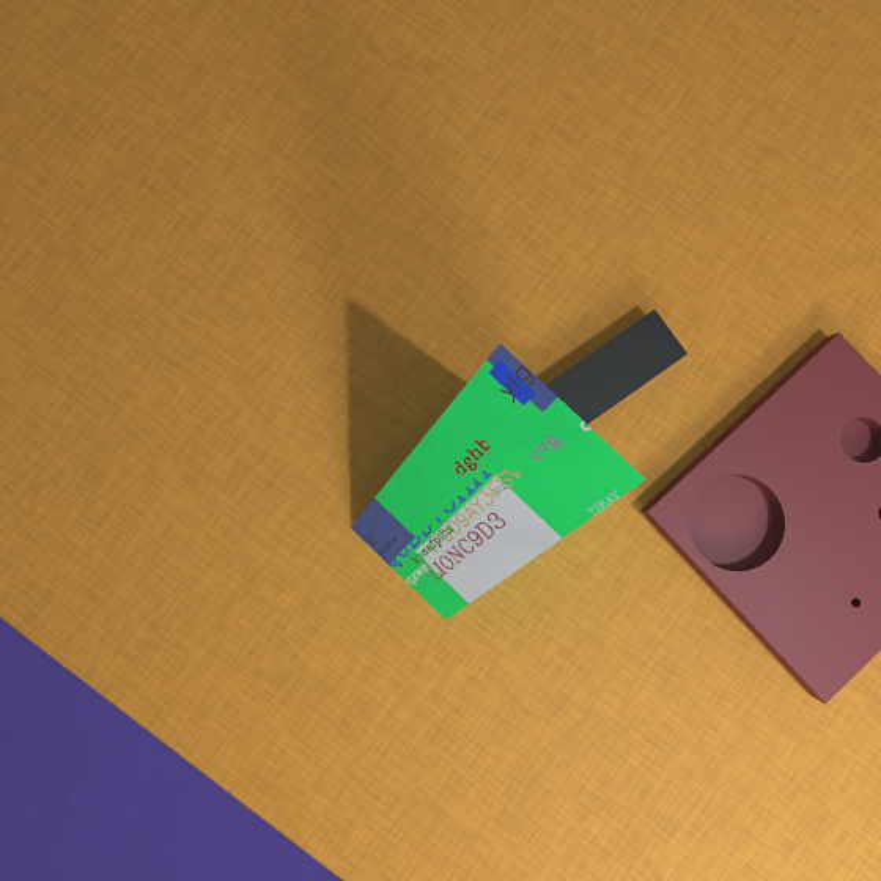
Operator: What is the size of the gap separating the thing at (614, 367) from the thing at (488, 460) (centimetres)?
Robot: 1.1
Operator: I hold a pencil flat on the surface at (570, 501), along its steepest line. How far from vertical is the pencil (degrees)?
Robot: 39
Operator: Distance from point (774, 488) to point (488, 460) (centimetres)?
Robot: 16.5
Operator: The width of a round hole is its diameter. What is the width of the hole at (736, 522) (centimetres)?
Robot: 4.8
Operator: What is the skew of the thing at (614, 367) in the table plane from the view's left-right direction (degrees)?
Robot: 35
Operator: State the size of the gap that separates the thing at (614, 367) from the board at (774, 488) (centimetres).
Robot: 4.4
